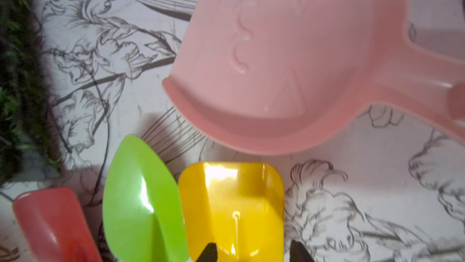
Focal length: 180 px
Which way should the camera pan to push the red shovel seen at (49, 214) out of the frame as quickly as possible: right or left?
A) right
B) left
A

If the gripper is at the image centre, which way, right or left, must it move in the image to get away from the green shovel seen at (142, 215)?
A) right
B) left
A

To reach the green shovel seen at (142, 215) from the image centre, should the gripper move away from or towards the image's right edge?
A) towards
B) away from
B

